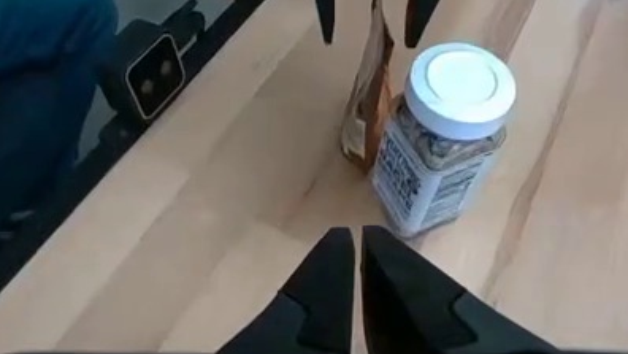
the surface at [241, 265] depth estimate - 28.2 cm
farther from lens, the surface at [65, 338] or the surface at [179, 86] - the surface at [179, 86]
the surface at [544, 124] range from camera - 33.6 cm
